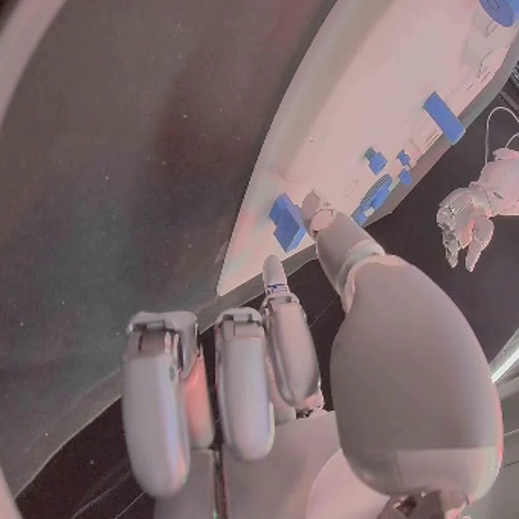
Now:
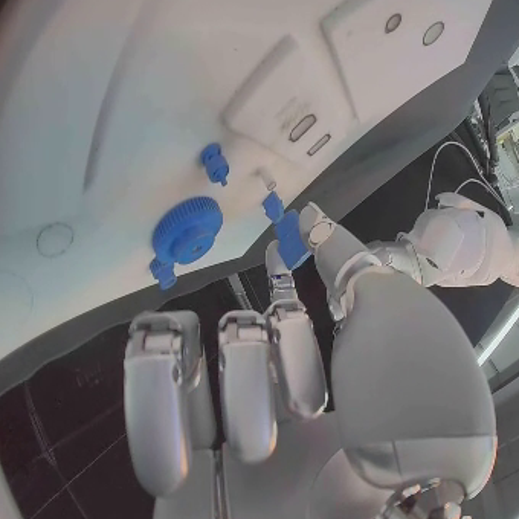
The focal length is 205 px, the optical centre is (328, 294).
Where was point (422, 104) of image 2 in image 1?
[477, 98]
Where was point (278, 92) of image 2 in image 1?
[429, 128]
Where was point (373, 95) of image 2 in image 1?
[456, 112]
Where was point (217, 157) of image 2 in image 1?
[406, 156]
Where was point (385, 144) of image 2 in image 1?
hidden
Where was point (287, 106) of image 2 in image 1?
[429, 131]
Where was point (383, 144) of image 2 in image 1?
hidden
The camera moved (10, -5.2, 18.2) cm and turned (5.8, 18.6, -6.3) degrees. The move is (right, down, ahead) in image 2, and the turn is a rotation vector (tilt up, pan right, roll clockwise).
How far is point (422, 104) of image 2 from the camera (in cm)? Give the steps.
Same point in image 1: (477, 98)
Lens distortion: too large to triangulate
Depth ~ 21.6 cm
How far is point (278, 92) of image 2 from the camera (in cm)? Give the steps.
Same point in image 1: (429, 128)
Lens distortion: too large to triangulate
Depth ~ 9.1 cm
